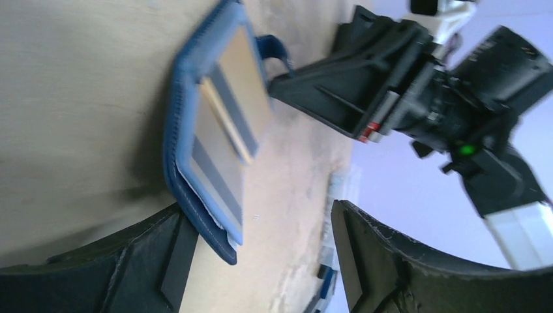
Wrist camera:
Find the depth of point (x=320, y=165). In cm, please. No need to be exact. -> 49 cm
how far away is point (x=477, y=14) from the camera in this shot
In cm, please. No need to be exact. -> 67 cm
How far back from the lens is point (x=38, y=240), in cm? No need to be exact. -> 11 cm
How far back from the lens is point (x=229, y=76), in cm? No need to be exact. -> 18 cm
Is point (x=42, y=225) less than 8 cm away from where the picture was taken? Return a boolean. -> False
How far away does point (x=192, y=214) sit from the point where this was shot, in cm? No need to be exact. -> 13 cm
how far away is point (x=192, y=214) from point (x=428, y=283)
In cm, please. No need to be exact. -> 10 cm
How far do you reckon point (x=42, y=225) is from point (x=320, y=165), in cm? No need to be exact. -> 41 cm
